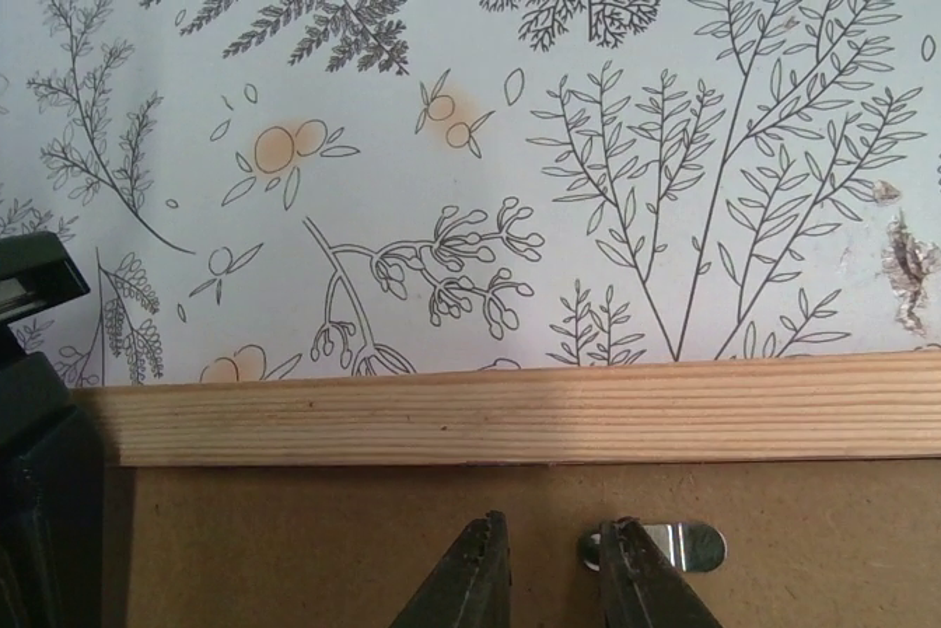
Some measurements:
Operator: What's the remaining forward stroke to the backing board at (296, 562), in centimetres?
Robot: Around 1.3 centimetres
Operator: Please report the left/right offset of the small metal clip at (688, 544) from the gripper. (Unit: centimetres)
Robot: Right: 2.2 centimetres
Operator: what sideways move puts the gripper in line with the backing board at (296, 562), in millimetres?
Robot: Left: 48 millimetres
